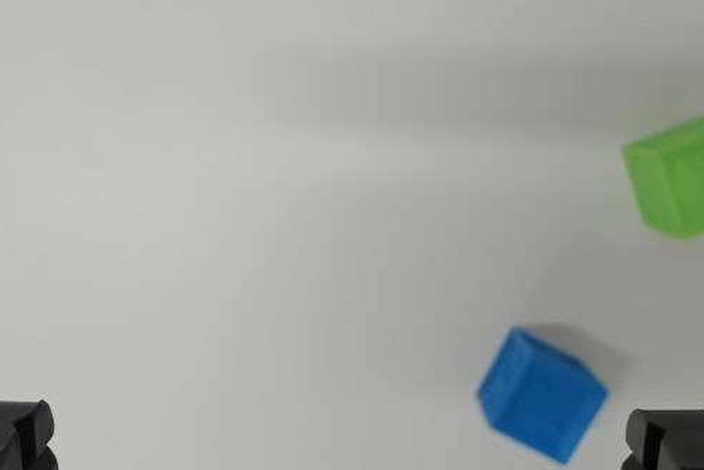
I'm curious how wide the blue cube @ x=541, y=392 is. Report lengths in centimeters. Reply in plain English.
The real width of the blue cube @ x=541, y=392 is roughly 7.2 centimetres.
In this picture, how far from the camera is the green cube @ x=697, y=175 in centimeters? Reply in plain English.
Seen from the camera, the green cube @ x=697, y=175 lies at a depth of 41.3 centimetres.
Estimate the camera's range to the plain white tabletop @ x=244, y=175. Report lengths in centimeters. Reply in plain English.
The z-distance from the camera to the plain white tabletop @ x=244, y=175 is 46.5 centimetres.
